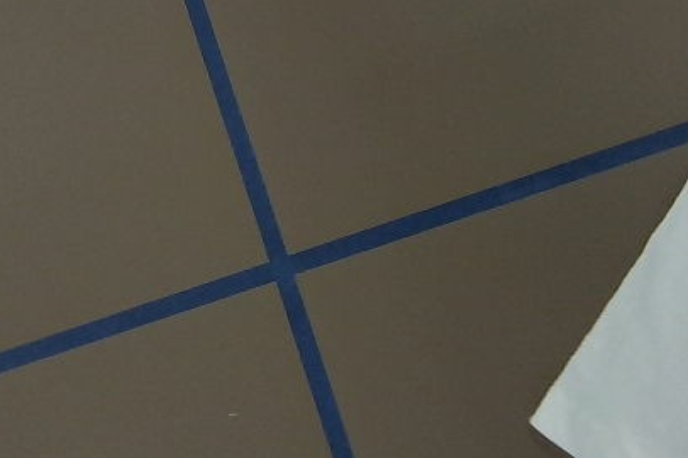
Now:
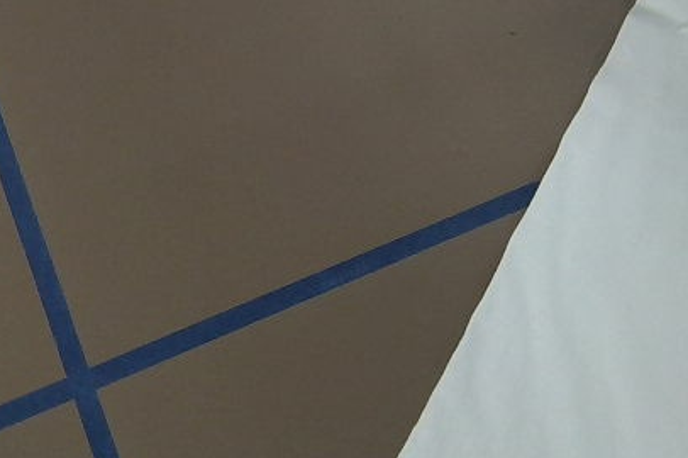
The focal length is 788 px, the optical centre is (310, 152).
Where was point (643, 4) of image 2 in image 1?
out of view
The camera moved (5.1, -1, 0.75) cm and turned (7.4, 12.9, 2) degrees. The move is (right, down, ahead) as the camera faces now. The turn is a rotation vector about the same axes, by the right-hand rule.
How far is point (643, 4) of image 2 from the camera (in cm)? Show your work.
Same point in image 1: out of view, so can't triangulate
Estimated depth ≈ 41.6 cm
